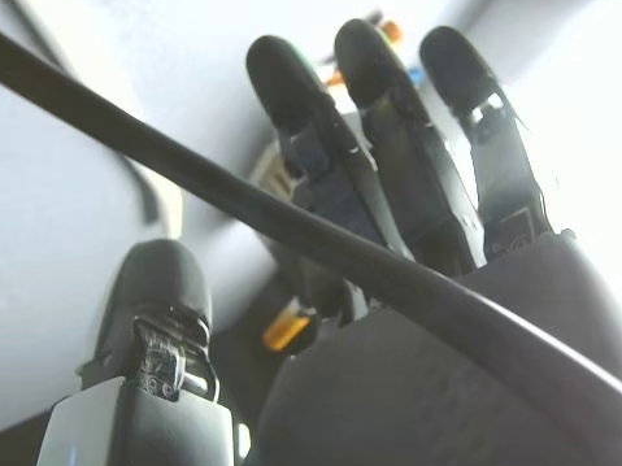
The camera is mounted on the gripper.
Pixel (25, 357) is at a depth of 499 mm.
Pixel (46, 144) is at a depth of 269 mm.
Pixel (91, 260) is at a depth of 408 mm.
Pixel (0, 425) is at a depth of 636 mm.
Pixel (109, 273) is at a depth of 446 mm.
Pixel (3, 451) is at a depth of 665 mm.
